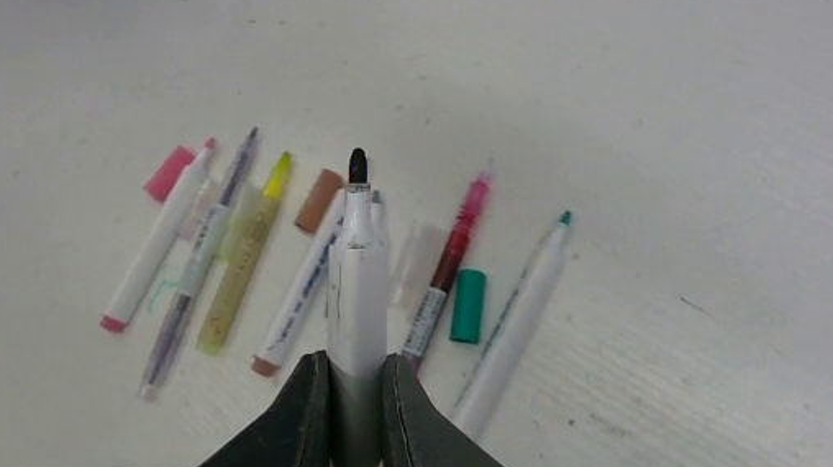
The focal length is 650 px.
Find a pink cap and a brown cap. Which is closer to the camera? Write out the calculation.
Pink cap: at (171, 174), depth ≈ 34.0 cm
Brown cap: at (317, 199), depth ≈ 30.7 cm
Depths: 30.7 < 34.0
Closer to the camera: brown cap
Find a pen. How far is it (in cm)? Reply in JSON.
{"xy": [351, 267], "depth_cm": 13.5}
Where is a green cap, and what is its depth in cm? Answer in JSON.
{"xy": [468, 305], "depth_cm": 27.2}
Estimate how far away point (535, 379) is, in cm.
26.2
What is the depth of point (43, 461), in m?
0.317
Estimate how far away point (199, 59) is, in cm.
36.1
